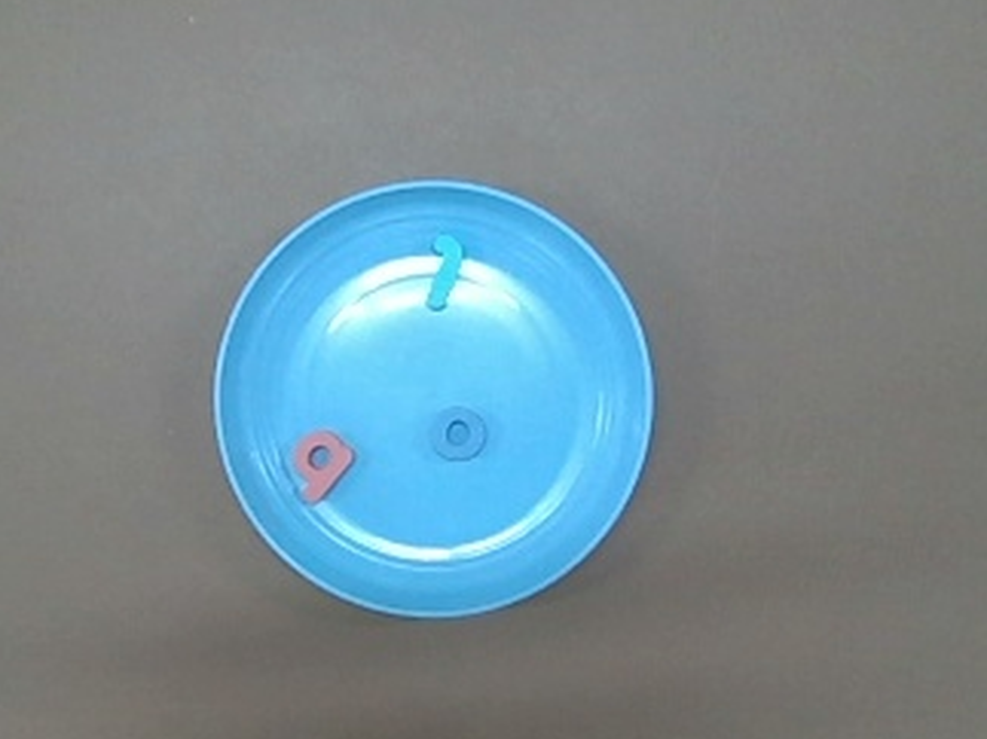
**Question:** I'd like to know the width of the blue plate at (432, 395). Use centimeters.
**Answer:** 19.8

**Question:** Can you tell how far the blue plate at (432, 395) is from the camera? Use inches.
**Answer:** 21.8

